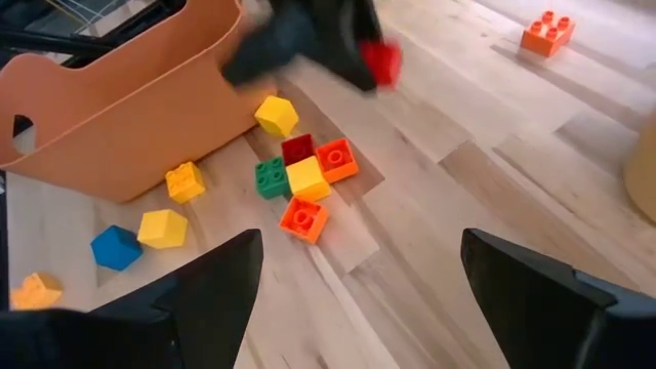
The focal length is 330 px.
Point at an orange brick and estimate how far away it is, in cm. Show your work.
Location: (547, 34)
Opposite edges: (535, 21), (560, 47)
Apparent span = sqrt((560 - 535)**2 + (47 - 21)**2) = 36 px
Actual span ~ 3.5 cm
Distance from the camera = focal length * actual span / apparent span = 330 * 3.5 / 36 = 32.1 cm
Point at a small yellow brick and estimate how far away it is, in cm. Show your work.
Location: (277, 116)
Opposite edges: (262, 104), (292, 127)
Apparent span = sqrt((292 - 262)**2 + (127 - 104)**2) = 38 px
Actual span ~ 4.0 cm
Distance from the camera = focal length * actual span / apparent span = 330 * 4.0 / 38 = 34.7 cm
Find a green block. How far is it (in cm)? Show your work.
Location: (272, 182)
Opposite edges: (267, 161), (275, 196)
Apparent span = sqrt((275 - 267)**2 + (196 - 161)**2) = 36 px
Actual span ~ 3.6 cm
Distance from the camera = focal length * actual span / apparent span = 330 * 3.6 / 36 = 33.0 cm
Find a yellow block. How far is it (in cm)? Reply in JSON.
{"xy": [162, 230], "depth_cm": 31.6}
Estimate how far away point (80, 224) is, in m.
0.39
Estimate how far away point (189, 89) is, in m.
0.29
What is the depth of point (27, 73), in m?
0.37
